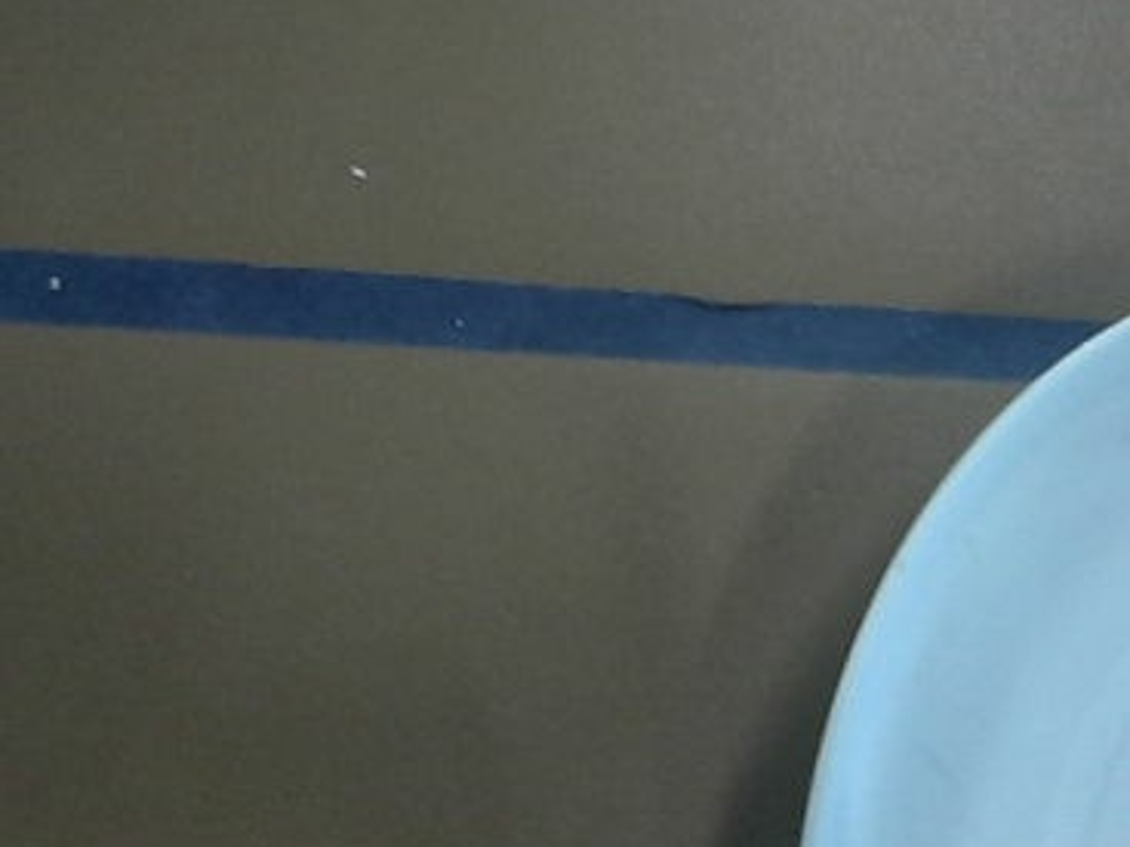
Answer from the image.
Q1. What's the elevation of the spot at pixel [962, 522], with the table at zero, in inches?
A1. 0.7 inches

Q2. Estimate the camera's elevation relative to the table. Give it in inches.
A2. 7.4 inches

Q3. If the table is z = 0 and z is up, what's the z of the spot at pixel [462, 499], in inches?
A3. 0.0 inches

